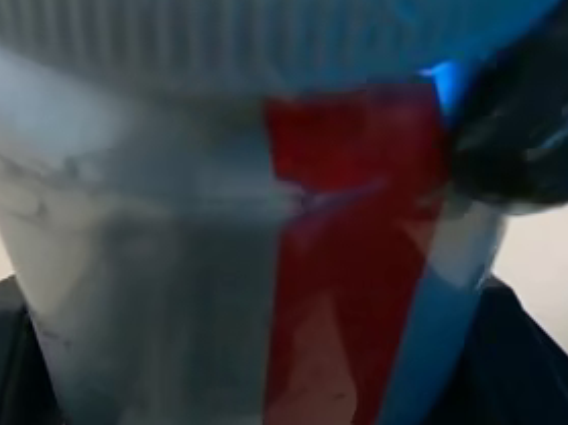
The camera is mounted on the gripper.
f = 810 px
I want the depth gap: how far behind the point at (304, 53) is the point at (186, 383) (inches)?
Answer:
0.9 inches
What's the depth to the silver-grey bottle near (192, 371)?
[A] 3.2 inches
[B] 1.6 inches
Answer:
[A]
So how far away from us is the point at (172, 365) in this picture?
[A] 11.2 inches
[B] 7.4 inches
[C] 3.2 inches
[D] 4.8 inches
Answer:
[C]
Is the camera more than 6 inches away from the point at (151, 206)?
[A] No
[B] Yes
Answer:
[A]
